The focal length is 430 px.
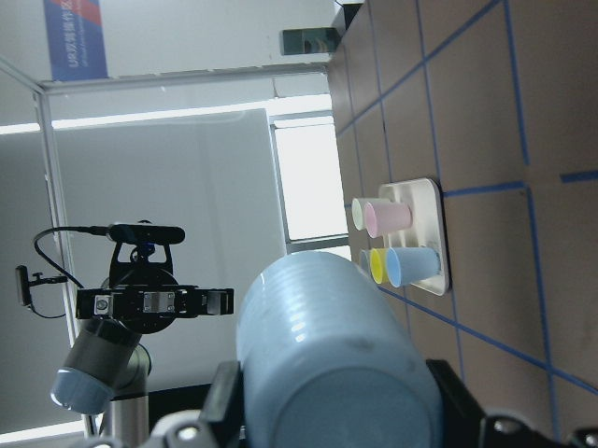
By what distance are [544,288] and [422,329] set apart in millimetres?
445

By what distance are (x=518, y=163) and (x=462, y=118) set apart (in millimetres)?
149

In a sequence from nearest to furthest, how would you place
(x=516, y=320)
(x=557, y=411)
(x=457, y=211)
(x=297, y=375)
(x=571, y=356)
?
(x=297, y=375) < (x=571, y=356) < (x=557, y=411) < (x=516, y=320) < (x=457, y=211)

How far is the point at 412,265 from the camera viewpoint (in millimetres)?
805

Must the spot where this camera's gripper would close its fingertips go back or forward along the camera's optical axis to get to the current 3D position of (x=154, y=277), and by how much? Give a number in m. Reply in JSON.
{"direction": "forward", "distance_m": 0.322}

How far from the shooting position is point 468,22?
624 millimetres

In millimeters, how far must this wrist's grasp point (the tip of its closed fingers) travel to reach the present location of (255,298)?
43

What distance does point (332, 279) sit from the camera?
0.16 metres

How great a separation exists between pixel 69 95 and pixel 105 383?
113.6 centimetres

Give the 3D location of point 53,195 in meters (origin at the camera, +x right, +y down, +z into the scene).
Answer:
(-0.756, -0.077, 1.299)

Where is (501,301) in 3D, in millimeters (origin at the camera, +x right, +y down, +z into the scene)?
(293, 119, 643)

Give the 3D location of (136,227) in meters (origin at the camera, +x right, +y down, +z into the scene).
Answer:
(-0.195, 0.007, 0.502)

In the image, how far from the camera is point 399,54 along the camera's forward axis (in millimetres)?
878

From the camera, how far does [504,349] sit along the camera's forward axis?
655 millimetres

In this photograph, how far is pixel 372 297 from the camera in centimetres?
15.1

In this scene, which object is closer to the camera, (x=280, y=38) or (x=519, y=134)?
(x=519, y=134)

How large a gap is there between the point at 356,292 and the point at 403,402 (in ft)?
0.14

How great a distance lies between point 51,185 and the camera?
130.0 cm

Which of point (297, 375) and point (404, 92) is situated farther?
point (404, 92)

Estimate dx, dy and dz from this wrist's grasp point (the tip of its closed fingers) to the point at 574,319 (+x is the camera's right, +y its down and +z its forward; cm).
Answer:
(30.3, 5.5, 34.2)

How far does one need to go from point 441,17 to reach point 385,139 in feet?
1.18

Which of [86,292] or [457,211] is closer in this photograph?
[86,292]

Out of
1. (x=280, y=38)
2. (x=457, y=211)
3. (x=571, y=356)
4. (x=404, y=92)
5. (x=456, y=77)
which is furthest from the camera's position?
(x=280, y=38)

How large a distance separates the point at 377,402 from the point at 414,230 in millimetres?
837

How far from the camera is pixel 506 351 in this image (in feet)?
2.12

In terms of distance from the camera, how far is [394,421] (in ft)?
0.38

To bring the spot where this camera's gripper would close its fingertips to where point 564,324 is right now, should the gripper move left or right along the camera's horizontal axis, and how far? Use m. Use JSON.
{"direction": "right", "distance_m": 0.302}
